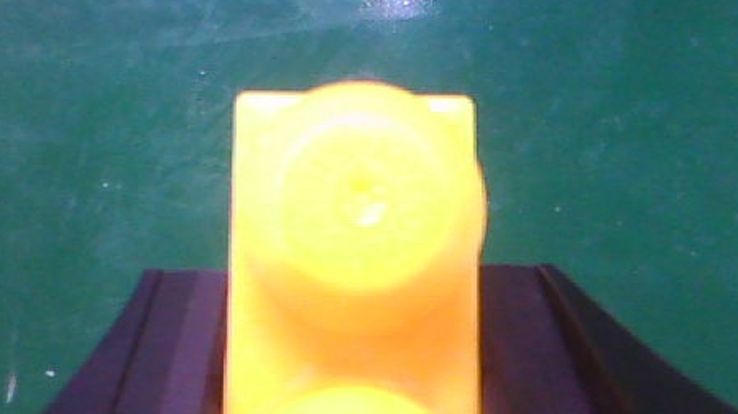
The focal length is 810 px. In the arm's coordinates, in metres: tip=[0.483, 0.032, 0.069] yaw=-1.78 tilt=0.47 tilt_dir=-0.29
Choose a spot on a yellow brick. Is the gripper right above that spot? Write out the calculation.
Yellow brick: at (355, 286)
Where the gripper would land: (349, 315)
Offset right in the image ≈ -0.002 m
Offset up in the image ≈ 0.008 m
Image right, in the arm's axes = (cos(yaw), sin(yaw)) = (cos(-1.78), sin(-1.78)) = (-0.208, -0.978)
Image up, in the arm's axes = (-sin(yaw), cos(yaw)) = (0.978, -0.208)
Move = offset right · image right + offset up · image up = -0.002 · (-0.208, -0.978) + 0.008 · (0.978, -0.208) = (0.008, 0.000) m
Target = tip + move = (0.483, 0.032) + (0.008, 0.000) = (0.491, 0.032) m
Length of the move = √(0.008² + 0.000²) = 0.008 m
Lined up (within 0.02 m)? 0.008 < 0.02, so yes
